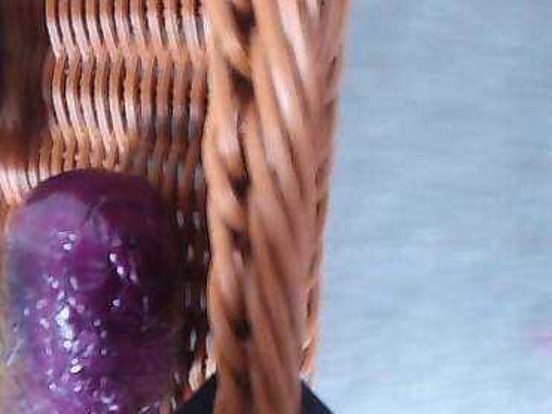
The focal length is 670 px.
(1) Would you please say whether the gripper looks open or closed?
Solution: The gripper looks open.
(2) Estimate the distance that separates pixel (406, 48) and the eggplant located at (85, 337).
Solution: ~165 millimetres.
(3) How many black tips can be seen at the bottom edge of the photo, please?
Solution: Two black tips
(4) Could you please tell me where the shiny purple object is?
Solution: In the woven basket
